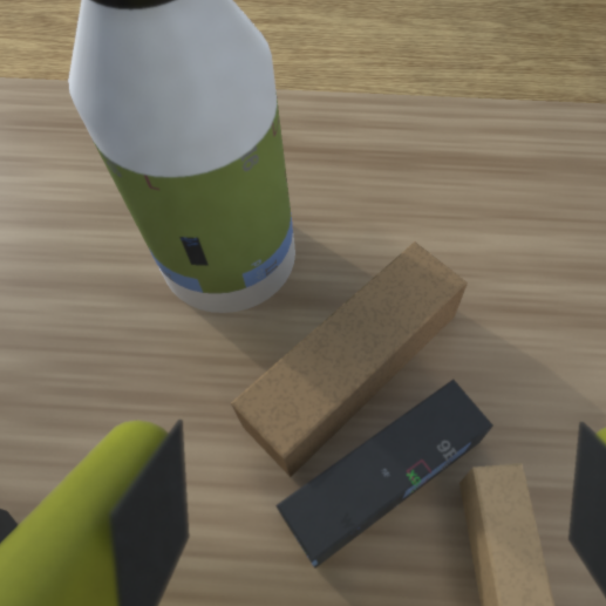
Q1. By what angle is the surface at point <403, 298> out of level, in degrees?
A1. 0 degrees

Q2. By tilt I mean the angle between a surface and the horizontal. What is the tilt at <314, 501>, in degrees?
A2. 0 degrees

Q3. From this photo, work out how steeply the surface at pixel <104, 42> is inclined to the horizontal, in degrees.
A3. 61 degrees

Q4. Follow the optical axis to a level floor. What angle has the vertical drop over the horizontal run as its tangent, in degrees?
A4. 61 degrees

